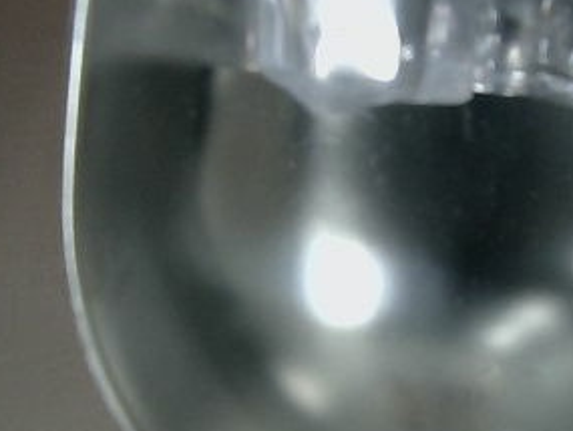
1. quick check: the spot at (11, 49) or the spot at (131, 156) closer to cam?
the spot at (131, 156)
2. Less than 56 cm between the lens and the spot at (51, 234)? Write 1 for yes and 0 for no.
1
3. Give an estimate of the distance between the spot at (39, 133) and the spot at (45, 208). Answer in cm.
3.3 cm
